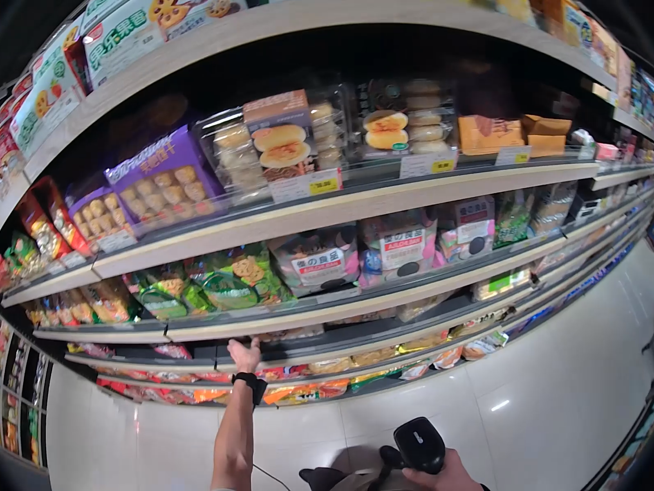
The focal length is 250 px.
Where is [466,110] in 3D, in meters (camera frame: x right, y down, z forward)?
(0.220, -0.210, 0.307)

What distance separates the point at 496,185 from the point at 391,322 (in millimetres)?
548

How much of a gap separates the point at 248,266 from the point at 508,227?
1.986 ft

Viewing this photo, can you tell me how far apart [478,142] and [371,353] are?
2.734 feet

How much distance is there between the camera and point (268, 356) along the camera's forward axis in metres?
0.994

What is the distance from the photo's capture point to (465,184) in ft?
1.100

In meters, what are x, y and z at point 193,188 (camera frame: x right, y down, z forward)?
(-0.181, -0.078, 0.302)

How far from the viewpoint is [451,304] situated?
2.509ft

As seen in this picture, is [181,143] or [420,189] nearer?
[181,143]

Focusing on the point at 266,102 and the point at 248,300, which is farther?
the point at 248,300

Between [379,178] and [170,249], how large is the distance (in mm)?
333

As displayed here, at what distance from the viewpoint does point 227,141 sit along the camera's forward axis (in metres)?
0.259

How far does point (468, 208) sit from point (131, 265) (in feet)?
2.172

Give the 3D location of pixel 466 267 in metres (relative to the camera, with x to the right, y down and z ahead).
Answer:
(0.332, 0.053, 0.533)

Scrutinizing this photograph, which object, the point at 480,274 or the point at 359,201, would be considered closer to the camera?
the point at 359,201

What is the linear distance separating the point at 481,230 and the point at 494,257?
0.122m

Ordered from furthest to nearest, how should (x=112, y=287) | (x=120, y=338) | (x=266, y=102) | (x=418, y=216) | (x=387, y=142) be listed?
(x=120, y=338) > (x=112, y=287) > (x=418, y=216) > (x=387, y=142) > (x=266, y=102)

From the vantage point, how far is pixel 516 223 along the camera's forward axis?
0.507 meters

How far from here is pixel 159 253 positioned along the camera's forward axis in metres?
0.340

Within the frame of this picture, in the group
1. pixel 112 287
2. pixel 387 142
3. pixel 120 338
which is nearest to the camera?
pixel 387 142

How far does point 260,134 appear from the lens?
255 millimetres

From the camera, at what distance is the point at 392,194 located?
1.096ft

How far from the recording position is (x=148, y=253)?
33.7 cm
